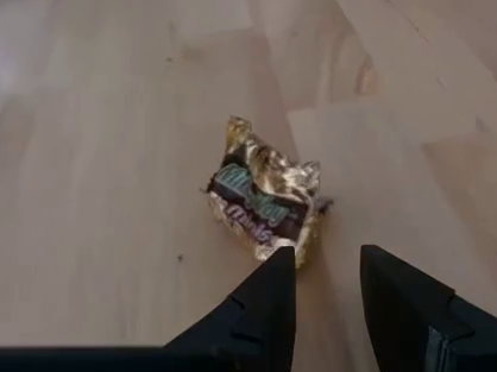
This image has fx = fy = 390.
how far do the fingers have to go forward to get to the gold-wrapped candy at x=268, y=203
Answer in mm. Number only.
17
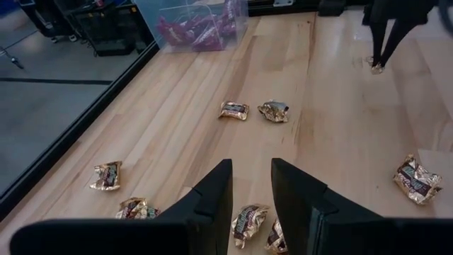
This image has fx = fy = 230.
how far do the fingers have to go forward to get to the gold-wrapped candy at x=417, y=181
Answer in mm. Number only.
107
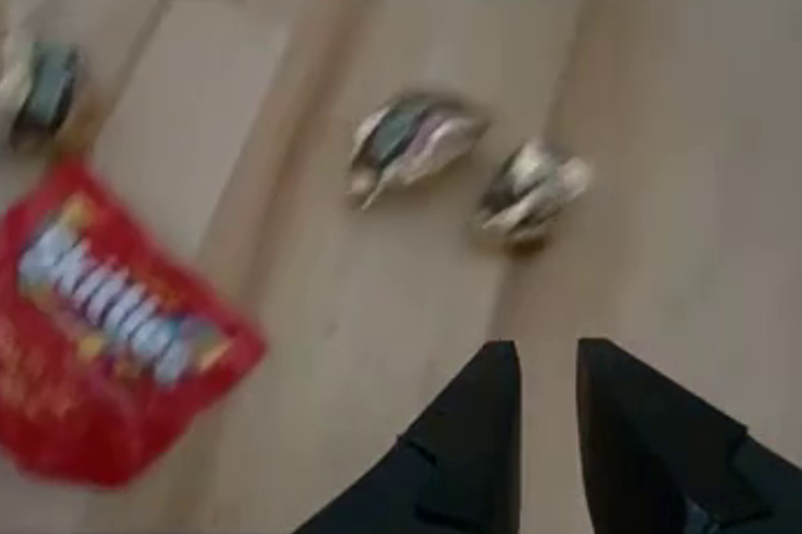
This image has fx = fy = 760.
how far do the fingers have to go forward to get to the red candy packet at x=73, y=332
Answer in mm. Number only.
91
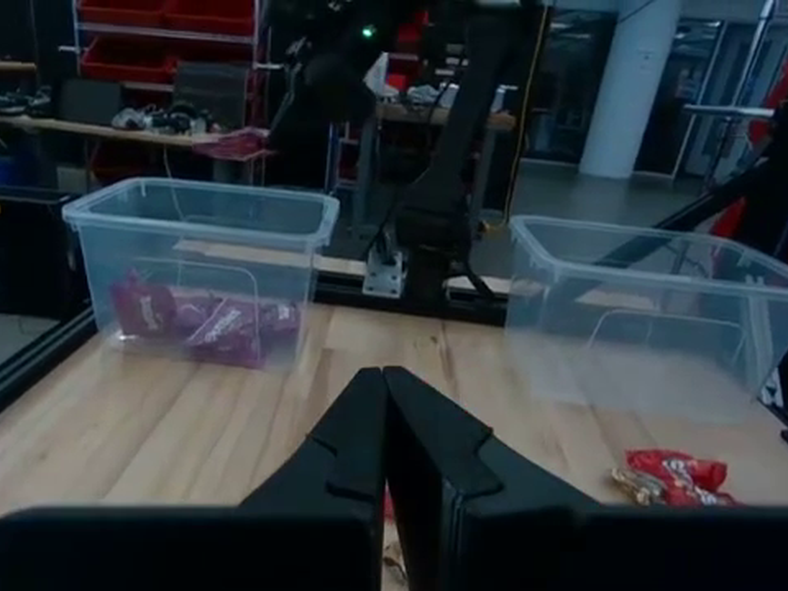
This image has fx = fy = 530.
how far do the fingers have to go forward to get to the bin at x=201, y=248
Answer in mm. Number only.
383
